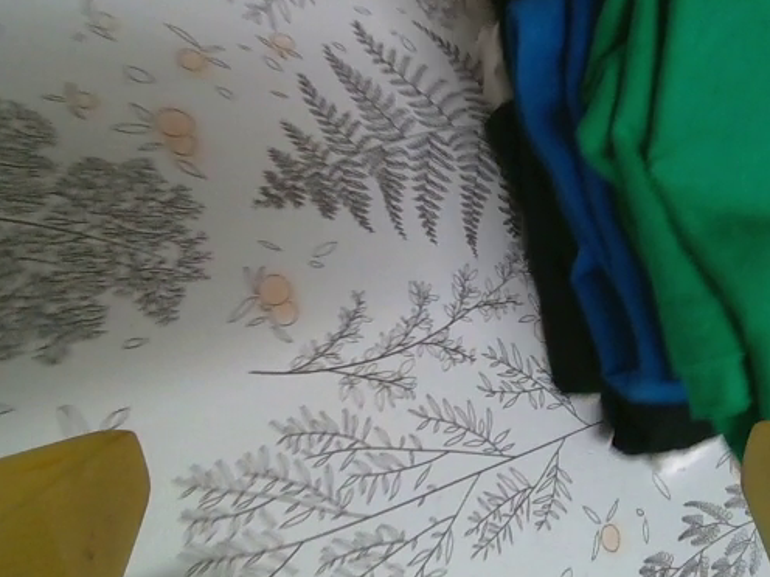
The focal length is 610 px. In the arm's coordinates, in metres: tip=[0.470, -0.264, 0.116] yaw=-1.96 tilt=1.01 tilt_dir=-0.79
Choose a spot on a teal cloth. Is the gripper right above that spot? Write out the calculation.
Teal cloth: at (755, 82)
Spot straight below the gripper: (269, 482)
Offset right in the image: about 0.114 m
Offset up in the image: about 0.115 m
Image right, in the arm's axes = (cos(yaw), sin(yaw)) = (cos(-1.96), sin(-1.96)) = (-0.379, -0.925)
Image up, in the arm's axes = (-sin(yaw), cos(yaw)) = (0.925, -0.379)
Move = offset right * image right + offset up * image up = 0.114 * (-0.379, -0.925) + 0.115 * (0.925, -0.379) = (0.063, -0.149) m
Target = tip + move = (0.470, -0.264) + (0.063, -0.149) = (0.533, -0.413) m
Length of the move = sqrt(0.063^2 + (-0.149)^2) = 0.162 m
Lined up (within 0.02 m)? 0.162 >= 0.02, so no
